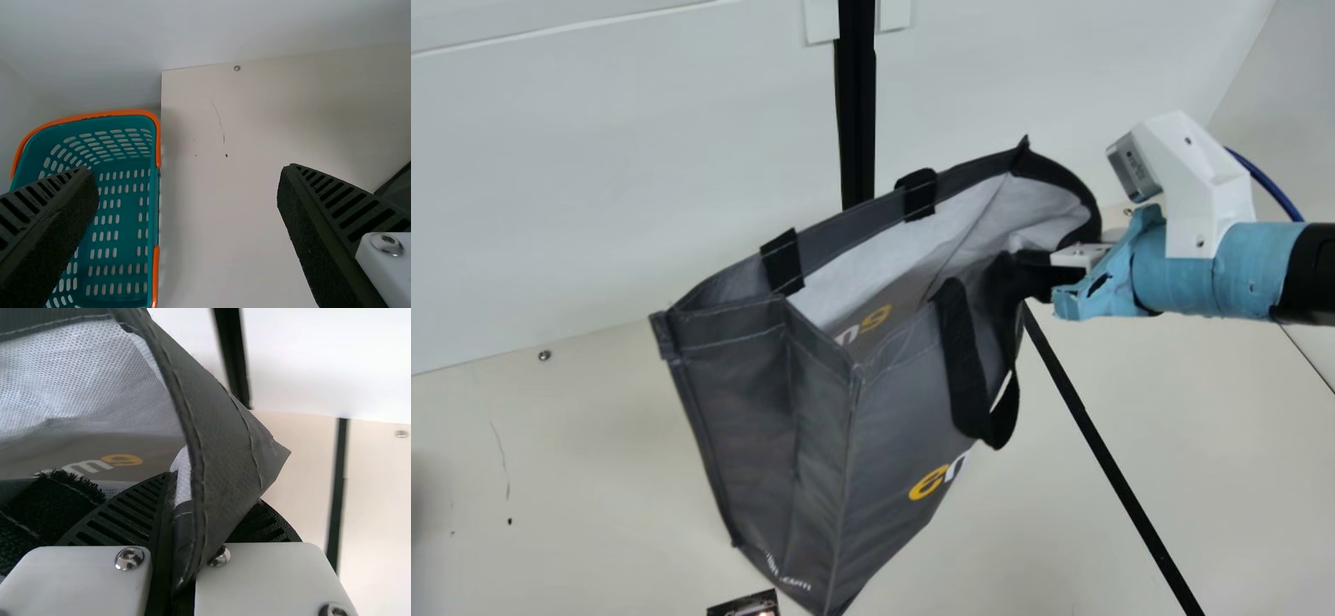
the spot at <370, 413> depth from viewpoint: 41.9 cm
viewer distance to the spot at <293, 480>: 42.3 cm
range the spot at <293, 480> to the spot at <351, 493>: 8.9 cm
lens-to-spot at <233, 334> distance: 35.4 cm
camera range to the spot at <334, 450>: 42.9 cm
